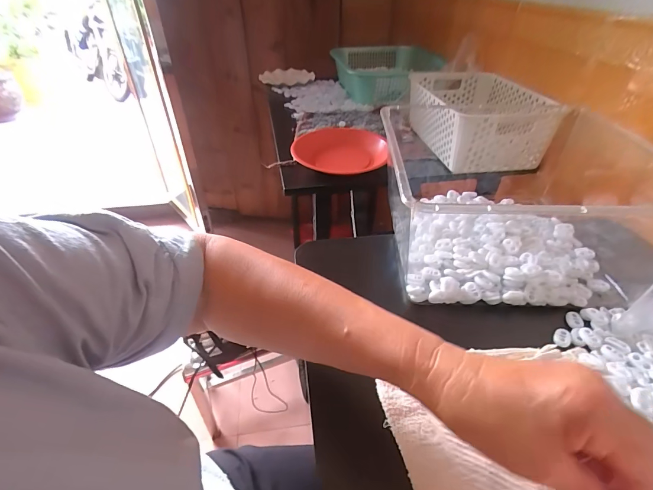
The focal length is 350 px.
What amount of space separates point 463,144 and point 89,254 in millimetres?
589

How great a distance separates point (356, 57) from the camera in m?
1.231

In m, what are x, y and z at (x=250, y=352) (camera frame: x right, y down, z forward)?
(-0.188, 0.265, 0.870)

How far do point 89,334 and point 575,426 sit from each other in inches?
10.73

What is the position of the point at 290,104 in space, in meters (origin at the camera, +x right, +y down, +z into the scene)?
(-0.102, -0.396, 0.993)

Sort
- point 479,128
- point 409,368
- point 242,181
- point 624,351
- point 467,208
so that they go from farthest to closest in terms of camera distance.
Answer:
point 242,181, point 479,128, point 624,351, point 467,208, point 409,368

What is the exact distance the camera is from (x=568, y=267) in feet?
1.393

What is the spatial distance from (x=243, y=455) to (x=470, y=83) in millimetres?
892

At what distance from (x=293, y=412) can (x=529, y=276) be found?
864 mm

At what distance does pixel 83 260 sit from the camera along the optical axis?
0.218 metres

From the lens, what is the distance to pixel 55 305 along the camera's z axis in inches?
7.71

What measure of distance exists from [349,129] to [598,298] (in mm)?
548

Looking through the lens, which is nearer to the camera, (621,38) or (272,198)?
(621,38)

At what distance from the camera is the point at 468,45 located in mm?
843

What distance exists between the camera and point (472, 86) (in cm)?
85.5

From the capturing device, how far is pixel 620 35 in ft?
1.706

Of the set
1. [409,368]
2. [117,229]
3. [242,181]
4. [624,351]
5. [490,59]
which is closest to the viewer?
[409,368]

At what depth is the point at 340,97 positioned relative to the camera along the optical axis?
1034mm

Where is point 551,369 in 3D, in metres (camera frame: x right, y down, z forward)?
(0.130, 0.072, 0.203)

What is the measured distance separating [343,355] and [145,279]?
0.149 metres

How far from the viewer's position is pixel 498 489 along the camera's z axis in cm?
25.5

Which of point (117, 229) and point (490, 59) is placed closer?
point (117, 229)

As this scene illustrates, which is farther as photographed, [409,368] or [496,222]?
[496,222]
